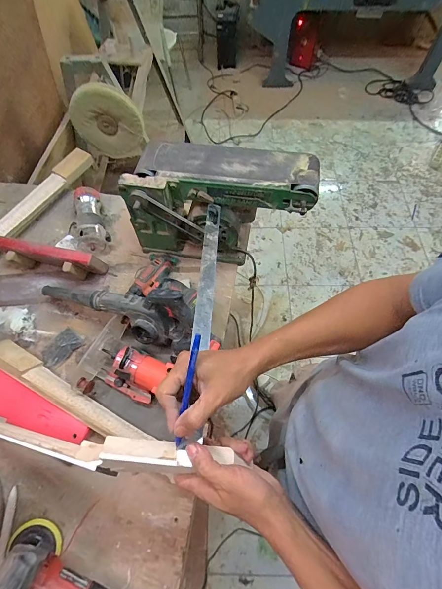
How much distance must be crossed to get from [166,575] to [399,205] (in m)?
2.013

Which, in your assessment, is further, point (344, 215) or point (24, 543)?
point (344, 215)

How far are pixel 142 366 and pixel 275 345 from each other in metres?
0.371

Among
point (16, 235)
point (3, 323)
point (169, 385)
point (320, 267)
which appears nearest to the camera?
point (169, 385)

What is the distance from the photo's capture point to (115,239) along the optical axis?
0.892 meters

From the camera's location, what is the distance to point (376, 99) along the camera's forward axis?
2191 millimetres

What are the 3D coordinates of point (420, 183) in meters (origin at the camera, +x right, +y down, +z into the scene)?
(1.227, -0.681, 1.853)

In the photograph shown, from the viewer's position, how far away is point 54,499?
23.82 inches

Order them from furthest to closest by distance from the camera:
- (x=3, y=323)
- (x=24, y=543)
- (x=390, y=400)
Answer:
(x=3, y=323), (x=24, y=543), (x=390, y=400)

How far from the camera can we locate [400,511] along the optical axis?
0.217 m

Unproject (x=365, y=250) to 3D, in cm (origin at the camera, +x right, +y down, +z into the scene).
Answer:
(80.8, -24.6, 168.2)

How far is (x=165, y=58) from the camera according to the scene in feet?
6.740

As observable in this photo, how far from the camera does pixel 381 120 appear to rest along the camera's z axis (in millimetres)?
2107

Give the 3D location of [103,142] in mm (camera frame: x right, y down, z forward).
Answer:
(-471, -612, 1212)

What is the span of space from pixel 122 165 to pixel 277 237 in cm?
108.7

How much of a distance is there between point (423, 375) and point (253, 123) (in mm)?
2314

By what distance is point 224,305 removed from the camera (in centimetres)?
80.7

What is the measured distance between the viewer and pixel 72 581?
49.9 cm

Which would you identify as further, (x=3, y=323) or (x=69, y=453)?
(x=3, y=323)

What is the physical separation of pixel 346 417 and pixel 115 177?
84.43 inches

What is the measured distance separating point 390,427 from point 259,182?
0.512 m

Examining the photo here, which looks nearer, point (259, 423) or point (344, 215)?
point (259, 423)

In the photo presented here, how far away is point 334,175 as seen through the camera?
1957 millimetres
